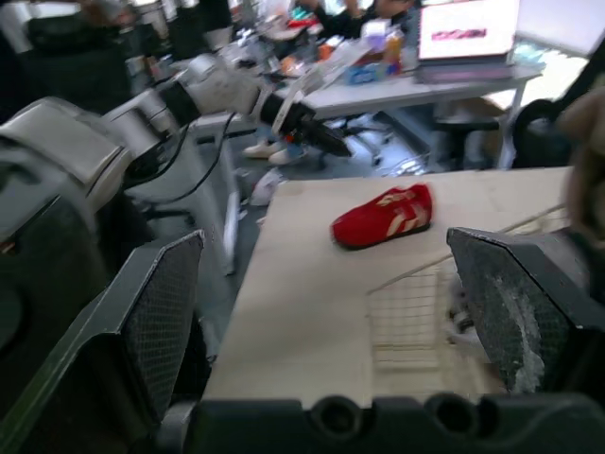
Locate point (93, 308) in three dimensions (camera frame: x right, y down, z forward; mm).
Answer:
(-37, 15, 65)

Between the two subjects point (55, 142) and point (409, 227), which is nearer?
point (55, 142)

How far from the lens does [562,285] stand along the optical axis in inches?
2.64

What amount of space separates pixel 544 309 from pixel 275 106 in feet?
1.437

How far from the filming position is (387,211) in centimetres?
53.0

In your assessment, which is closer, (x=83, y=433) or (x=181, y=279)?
(x=83, y=433)

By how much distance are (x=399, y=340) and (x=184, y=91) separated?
0.373m

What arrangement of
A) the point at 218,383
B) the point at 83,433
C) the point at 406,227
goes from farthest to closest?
the point at 406,227
the point at 218,383
the point at 83,433

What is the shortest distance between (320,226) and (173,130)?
28.2 centimetres

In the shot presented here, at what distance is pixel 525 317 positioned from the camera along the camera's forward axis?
0.071 metres

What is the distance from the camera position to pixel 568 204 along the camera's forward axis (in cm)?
22.5

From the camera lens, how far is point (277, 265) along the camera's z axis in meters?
0.541

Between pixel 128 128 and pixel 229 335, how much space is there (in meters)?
0.259

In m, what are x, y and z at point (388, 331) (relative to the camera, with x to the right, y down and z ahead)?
(0.101, 0.121, 0.424)

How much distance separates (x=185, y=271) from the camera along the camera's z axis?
0.292 ft

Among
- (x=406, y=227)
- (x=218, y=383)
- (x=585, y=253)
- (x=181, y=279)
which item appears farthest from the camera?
(x=406, y=227)

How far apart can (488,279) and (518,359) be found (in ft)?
0.062

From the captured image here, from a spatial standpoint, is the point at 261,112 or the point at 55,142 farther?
the point at 261,112

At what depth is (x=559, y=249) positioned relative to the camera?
19.4cm

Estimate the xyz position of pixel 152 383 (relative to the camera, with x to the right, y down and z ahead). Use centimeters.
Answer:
(-2.8, 3.0, 7.0)

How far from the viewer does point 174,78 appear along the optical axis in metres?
0.430

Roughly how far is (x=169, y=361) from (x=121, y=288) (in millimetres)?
20

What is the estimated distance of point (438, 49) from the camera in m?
1.467
